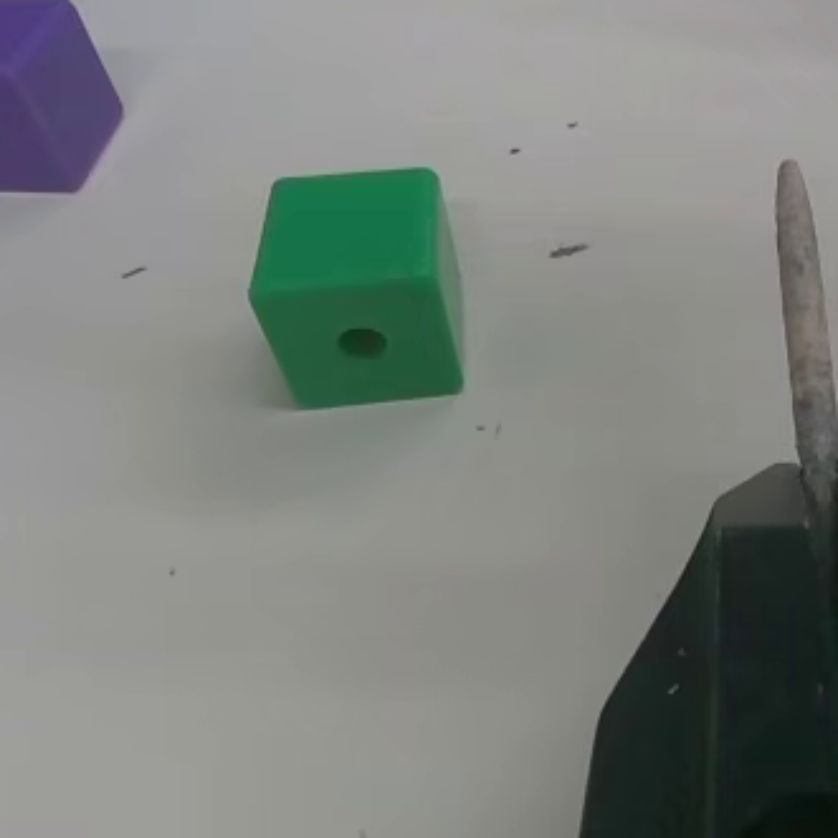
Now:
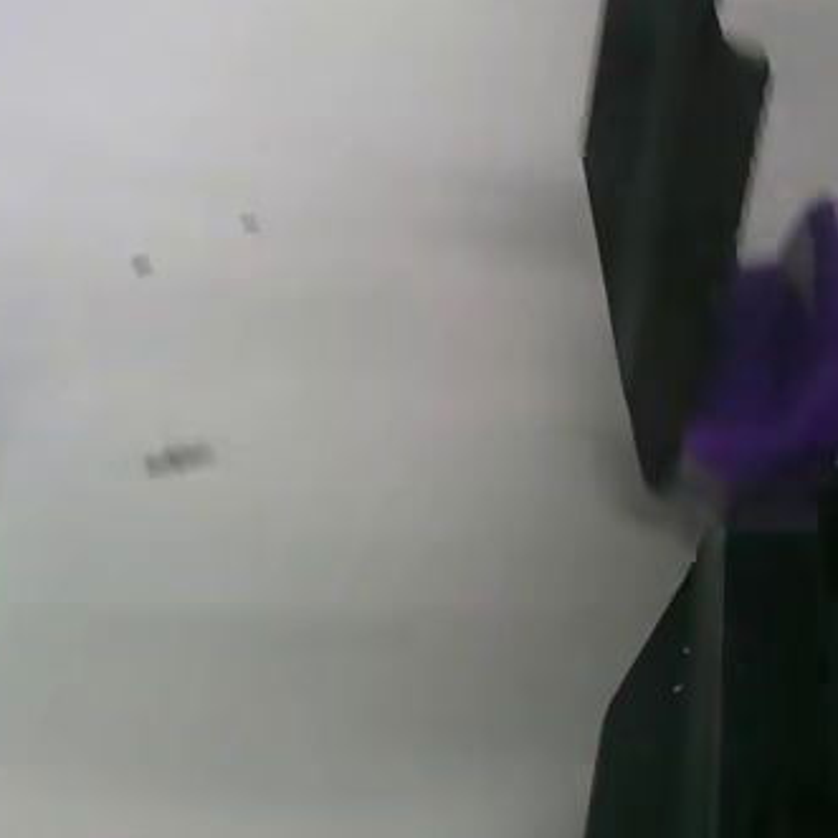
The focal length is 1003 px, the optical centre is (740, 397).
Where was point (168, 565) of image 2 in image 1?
[580, 300]
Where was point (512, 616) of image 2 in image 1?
[784, 321]
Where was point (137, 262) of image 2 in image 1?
[513, 150]
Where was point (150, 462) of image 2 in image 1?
[553, 250]
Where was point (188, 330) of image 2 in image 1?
[553, 183]
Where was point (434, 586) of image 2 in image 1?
[736, 307]
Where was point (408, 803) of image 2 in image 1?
[746, 404]
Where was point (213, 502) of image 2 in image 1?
[596, 269]
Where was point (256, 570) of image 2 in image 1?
[631, 301]
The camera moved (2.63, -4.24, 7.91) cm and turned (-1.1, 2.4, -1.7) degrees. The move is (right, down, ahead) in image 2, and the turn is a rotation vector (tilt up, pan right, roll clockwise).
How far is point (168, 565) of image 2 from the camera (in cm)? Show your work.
In image 1: (580, 300)
Lens distortion: too large to triangulate
Depth by eye ≈ 11.1 cm
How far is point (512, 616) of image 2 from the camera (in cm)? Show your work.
In image 1: (784, 321)
Lens distortion: small
Corrected for the turn = (784, 321) rotated by (1.1, -2.4, 1.7) degrees = (745, 302)
Shift in y = 302 − 616 = -314 px
Pixels from centre = 302 − 397 = -95 px
Depth = (focal length × move down − pixels from centre × move ahead) ÷ shift = (1003 × (-4.24) − (-95) × 7.91) ÷ (-314) = (-4252.72 − (-751.45)) ÷ (-314) = -3501.27 ÷ (-314) = 11.2 cm
